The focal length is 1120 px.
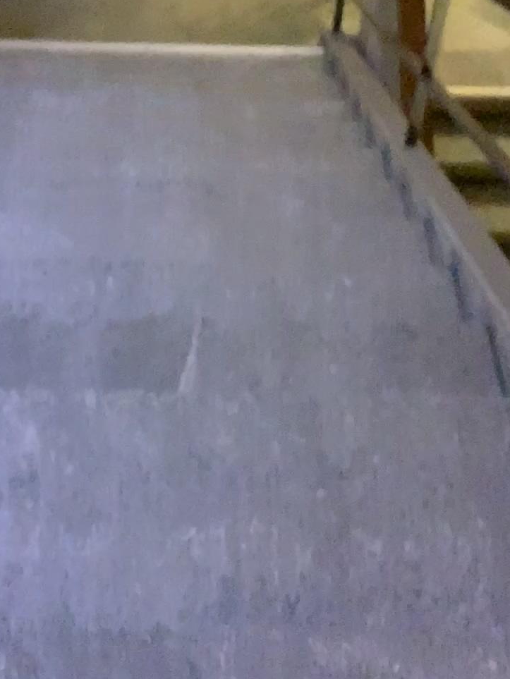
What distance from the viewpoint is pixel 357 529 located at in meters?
2.02

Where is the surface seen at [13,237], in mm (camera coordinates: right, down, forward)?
(-658, -275, 3035)

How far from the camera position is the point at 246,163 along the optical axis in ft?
11.9

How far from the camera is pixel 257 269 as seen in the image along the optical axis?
9.73 ft

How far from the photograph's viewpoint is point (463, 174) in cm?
324

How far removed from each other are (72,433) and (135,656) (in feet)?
1.97

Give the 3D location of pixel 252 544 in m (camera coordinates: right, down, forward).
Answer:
(-0.01, 0.34, 1.95)

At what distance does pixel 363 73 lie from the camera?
14.6 feet

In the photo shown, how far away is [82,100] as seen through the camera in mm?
4171

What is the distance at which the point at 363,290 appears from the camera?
289 cm

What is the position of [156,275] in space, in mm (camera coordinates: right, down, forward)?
(-254, -167, 2905)

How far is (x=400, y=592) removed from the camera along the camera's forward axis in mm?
1835

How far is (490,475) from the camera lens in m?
2.15
